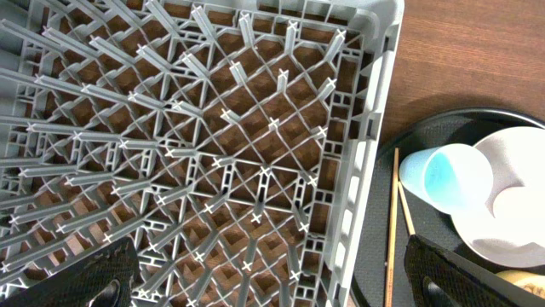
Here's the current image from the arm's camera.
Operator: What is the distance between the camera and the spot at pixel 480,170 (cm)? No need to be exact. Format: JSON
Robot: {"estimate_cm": 31}
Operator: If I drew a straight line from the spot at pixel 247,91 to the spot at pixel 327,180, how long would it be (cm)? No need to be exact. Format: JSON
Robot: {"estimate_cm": 17}
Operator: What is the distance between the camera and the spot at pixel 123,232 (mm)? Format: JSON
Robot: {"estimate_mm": 362}
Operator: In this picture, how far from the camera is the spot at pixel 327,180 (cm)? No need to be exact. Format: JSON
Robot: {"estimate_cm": 39}
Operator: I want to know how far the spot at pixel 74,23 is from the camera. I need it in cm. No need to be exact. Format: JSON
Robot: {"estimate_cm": 40}
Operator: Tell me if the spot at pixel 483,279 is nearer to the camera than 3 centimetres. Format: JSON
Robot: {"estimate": false}
